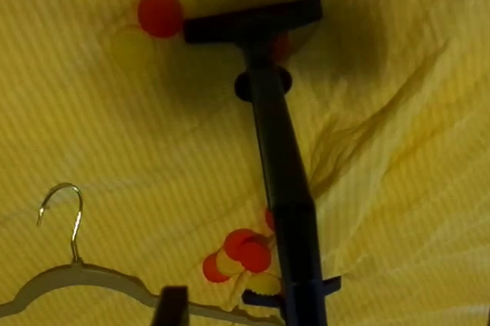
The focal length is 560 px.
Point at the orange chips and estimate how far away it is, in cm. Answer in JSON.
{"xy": [160, 14], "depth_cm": 39.1}
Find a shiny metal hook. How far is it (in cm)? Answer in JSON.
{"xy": [73, 237], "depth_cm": 48.5}
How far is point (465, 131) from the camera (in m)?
0.467
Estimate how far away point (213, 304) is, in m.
0.553
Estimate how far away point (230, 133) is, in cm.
45.3
